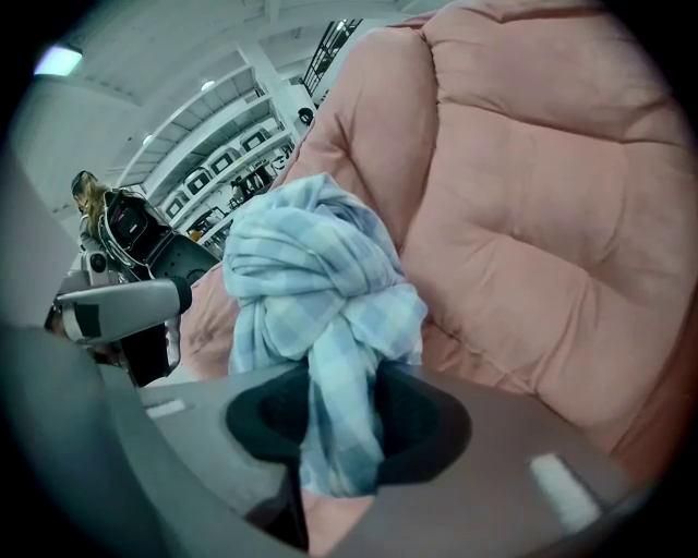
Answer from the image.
Could you estimate how far the point at (442, 292) is from the camera, in inches? Number only. 7.6
How far does the point at (473, 176) lie from the point of view of this shot, in inches? Number only. 5.5
Tell me if the point at (354, 152) is nearer to the camera than 13 inches. Write 1 for yes and 0 for no. 1
How far back from the lens is the point at (417, 273), in inches? Number only. 8.3
Does the point at (486, 213) lie farther from the camera than the point at (302, 159)? Write 1 for yes and 0 for no. 0
The point at (481, 190) closer than 2.3 inches to the lens? Write 1 for yes and 0 for no. 0
How far apart, point to point, are the point at (481, 190) and the point at (442, 292), in inches? Number only. 5.1
Give an estimate of the distance between the point at (473, 176) and the point at (302, 159). Measure in inches. Number only. 8.5
